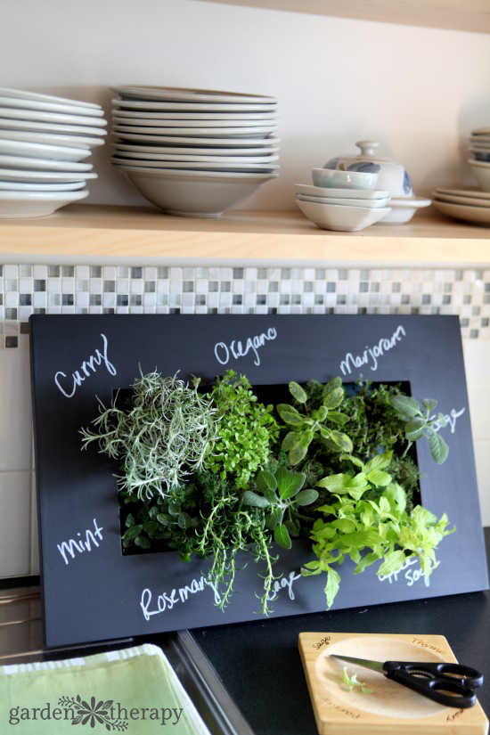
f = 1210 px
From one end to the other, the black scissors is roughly 0.2 m.
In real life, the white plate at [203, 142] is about 0.2 m long.
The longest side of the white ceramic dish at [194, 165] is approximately 0.2 m.
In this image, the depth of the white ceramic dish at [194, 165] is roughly 1.5 m.
